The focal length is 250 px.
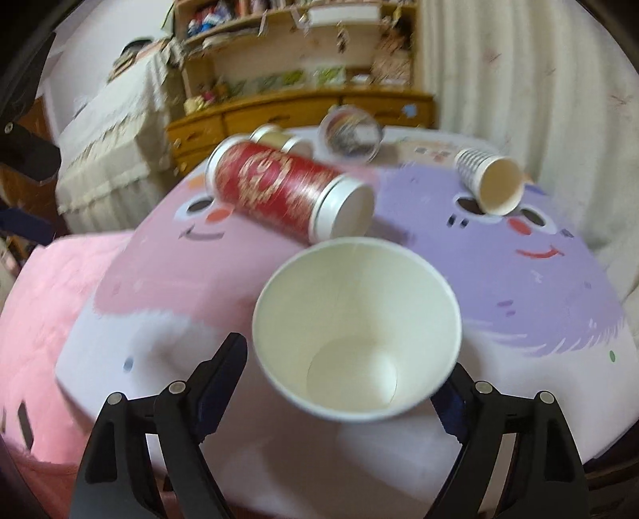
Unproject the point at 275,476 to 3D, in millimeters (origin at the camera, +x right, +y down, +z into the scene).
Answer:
(-33, 126, 112)

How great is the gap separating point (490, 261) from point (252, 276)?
0.233 m

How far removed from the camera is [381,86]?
0.846 m

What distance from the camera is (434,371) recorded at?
0.080 m

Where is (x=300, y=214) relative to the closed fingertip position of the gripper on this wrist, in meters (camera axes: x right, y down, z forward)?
(-0.024, -0.084, 0.060)

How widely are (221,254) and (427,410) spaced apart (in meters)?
0.241

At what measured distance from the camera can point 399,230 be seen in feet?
0.803

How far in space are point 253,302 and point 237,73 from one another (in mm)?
1668

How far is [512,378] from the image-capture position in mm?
133

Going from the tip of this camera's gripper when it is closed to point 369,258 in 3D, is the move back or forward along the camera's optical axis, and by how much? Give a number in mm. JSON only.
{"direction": "back", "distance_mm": 19}

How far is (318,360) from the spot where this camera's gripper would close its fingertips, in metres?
0.023

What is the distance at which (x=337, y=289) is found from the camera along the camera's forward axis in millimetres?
124

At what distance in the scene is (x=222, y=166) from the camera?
23.0 centimetres

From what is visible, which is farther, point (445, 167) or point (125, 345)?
point (445, 167)

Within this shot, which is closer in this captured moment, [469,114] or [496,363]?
[496,363]

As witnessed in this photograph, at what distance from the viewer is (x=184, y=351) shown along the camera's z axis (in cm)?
17.4

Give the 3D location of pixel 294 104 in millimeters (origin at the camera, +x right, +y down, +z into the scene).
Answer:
(-141, -687, 810)

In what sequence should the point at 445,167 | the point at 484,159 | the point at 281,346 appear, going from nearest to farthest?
the point at 281,346
the point at 484,159
the point at 445,167

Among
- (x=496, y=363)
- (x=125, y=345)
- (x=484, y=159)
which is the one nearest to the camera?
(x=496, y=363)

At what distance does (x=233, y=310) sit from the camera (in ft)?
0.652

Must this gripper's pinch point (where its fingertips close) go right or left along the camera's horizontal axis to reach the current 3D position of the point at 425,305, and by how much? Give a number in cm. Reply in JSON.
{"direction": "right", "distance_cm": 3.9}

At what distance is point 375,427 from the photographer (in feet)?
0.429

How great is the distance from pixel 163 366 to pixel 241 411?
8.6 centimetres

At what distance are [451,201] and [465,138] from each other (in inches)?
13.98

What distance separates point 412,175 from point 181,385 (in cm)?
36.3

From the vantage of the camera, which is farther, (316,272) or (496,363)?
(496,363)

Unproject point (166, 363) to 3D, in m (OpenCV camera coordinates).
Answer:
(-0.139, 0.076, 0.167)
